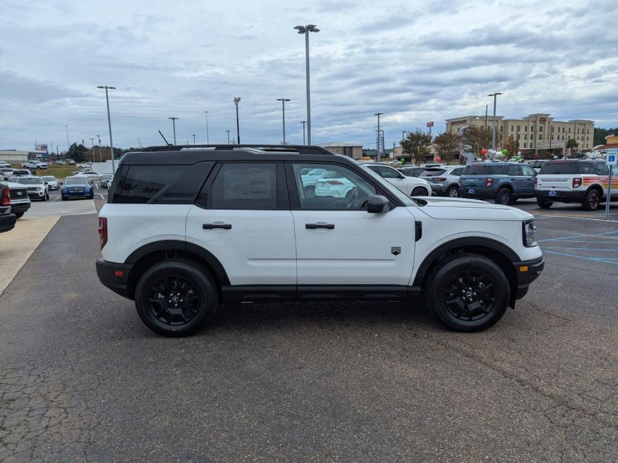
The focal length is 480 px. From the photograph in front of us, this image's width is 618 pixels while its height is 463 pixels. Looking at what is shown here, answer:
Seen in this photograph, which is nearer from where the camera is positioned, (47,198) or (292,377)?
(292,377)

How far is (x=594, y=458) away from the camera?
277 centimetres

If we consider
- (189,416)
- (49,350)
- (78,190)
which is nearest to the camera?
(189,416)

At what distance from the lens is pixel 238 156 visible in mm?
4734

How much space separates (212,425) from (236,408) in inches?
9.8

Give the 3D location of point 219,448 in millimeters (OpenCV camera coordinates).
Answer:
(-547, 1337, 2920)

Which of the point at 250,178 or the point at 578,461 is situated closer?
the point at 578,461

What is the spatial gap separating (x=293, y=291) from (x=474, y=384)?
1857mm

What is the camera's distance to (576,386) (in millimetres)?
3639

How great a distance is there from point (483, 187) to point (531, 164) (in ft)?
85.0

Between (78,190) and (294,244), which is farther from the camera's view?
(78,190)

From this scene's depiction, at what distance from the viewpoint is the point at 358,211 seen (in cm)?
463

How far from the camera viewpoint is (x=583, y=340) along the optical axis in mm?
4539

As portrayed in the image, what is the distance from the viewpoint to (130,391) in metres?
3.67

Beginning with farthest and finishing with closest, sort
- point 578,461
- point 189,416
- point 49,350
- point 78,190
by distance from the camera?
point 78,190 > point 49,350 > point 189,416 > point 578,461

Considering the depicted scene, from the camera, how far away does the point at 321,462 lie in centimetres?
278

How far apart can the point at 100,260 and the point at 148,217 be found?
0.79 metres

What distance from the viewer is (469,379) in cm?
378

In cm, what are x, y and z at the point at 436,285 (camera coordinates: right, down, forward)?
(125, 53, 465)

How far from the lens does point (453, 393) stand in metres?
3.56

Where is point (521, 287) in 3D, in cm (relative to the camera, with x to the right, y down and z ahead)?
(213, 57, 476)

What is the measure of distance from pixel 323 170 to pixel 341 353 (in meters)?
1.79

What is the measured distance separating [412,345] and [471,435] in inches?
58.3
